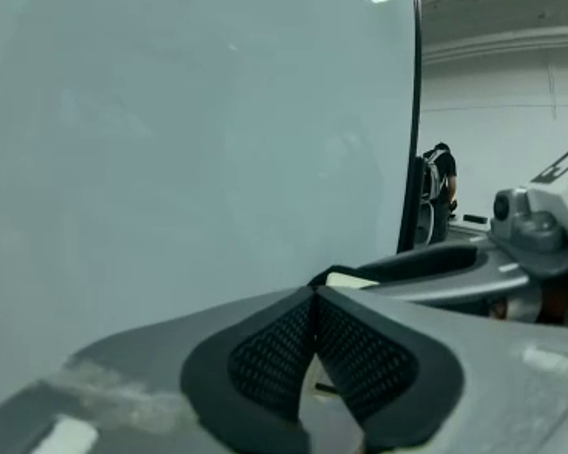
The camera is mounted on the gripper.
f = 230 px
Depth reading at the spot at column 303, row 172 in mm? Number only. 155
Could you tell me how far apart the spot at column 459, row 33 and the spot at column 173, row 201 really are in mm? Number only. 3429
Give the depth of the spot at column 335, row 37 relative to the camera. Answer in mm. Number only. 138
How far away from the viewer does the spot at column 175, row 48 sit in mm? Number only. 80
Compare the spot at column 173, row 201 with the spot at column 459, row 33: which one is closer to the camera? spot at column 173, row 201
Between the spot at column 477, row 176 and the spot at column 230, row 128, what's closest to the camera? spot at column 230, row 128
